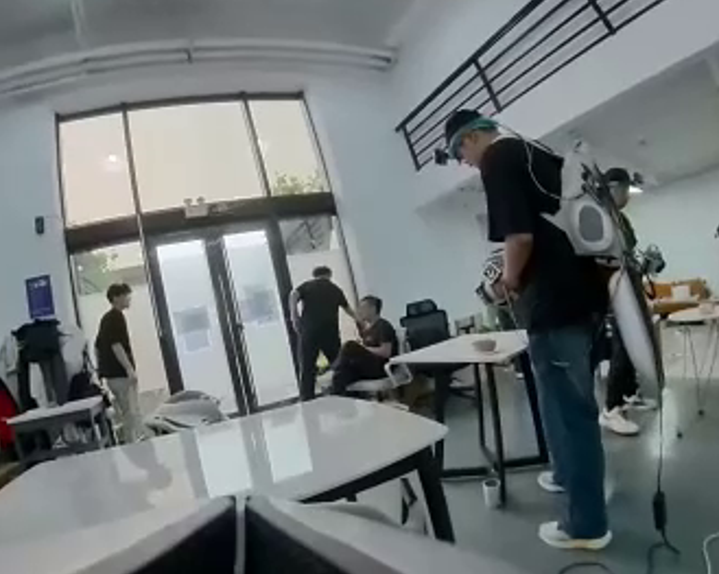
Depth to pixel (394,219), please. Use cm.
Approx. 500.6 cm.
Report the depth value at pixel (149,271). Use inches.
Approx. 135.0 in.
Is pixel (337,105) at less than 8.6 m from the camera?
Yes.
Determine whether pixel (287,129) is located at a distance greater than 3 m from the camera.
Yes.
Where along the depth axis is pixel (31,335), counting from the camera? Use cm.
Approx. 212.1 cm.
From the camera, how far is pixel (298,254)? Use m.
Approx. 4.507 m.
